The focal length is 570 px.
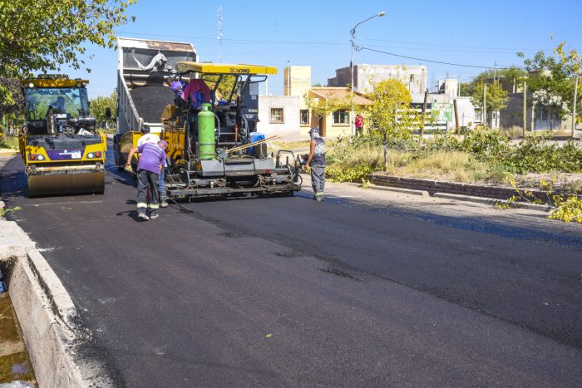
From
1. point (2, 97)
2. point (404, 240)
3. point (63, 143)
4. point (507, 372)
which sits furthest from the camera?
point (63, 143)

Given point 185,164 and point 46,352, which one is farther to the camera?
point 185,164

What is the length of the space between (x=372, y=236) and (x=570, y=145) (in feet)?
29.3

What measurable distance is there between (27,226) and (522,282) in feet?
26.8

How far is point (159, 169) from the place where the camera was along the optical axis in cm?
1089

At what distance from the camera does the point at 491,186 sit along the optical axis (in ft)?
42.6

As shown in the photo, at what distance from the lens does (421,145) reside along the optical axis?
19031 millimetres

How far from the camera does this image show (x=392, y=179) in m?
15.8

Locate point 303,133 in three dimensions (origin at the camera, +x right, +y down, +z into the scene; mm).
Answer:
(991, -4988, 46844)

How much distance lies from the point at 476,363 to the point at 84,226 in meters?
7.64

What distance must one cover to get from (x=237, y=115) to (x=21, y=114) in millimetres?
6314

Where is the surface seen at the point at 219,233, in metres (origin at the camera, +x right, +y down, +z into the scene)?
(-1.16, 0.64, 9.27)

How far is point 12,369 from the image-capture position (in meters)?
5.66

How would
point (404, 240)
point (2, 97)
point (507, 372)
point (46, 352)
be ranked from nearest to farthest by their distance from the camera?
point (507, 372) → point (46, 352) → point (404, 240) → point (2, 97)

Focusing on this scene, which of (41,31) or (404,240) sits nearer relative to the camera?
(404,240)

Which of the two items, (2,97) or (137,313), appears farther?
(2,97)

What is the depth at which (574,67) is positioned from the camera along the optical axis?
41.1ft

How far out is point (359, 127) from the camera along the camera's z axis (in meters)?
25.0

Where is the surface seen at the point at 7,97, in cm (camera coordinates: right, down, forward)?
(-544, -185, 1093)

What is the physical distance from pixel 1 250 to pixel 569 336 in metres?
6.64

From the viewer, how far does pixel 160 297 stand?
5926mm

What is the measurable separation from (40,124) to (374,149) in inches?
402

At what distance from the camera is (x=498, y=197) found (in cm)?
1261
